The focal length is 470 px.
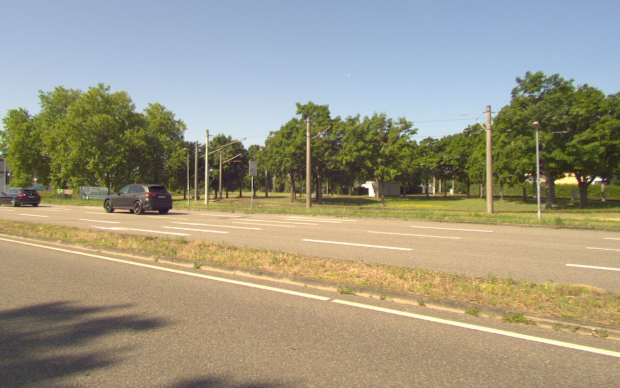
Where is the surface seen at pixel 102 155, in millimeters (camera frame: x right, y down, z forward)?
(-25236, -4543, 53929)

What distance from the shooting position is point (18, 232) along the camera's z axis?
41.3 ft

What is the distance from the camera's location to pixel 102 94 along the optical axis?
187 ft

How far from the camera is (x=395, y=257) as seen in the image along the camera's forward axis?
32.2ft

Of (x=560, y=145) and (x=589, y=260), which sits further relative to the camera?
(x=560, y=145)

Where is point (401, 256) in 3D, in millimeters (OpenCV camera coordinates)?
(1828, 1227, 9820)

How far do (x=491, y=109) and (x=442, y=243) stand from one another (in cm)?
2143

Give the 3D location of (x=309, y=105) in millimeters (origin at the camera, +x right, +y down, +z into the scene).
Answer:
(-113, -9364, 50542)

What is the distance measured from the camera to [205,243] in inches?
461

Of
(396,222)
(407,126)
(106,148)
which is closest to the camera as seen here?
(396,222)

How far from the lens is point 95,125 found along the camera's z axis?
2061 inches

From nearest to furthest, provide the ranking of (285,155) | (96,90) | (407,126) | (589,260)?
(589,260) → (407,126) → (285,155) → (96,90)

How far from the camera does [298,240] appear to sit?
518 inches

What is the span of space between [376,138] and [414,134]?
14.0ft

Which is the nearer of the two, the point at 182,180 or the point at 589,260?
the point at 589,260

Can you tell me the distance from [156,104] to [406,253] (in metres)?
69.8

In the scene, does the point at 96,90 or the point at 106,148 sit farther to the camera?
the point at 106,148

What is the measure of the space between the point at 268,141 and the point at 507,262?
48.0 m

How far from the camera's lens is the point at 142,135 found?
6815cm

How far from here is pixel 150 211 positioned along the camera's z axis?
2375 centimetres

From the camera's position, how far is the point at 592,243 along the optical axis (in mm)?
13752

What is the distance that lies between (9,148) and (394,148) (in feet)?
166

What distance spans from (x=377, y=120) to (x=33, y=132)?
157 feet
